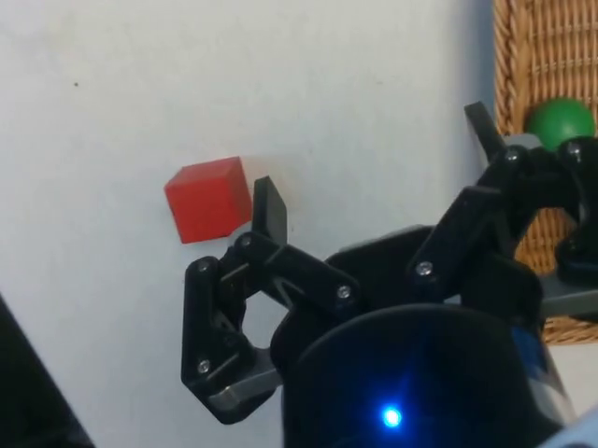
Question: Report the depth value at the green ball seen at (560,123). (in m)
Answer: 0.368

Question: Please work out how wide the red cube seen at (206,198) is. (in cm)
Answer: 6.3

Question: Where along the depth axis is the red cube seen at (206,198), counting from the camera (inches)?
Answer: 16.5

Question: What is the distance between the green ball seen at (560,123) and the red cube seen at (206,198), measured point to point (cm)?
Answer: 24.5

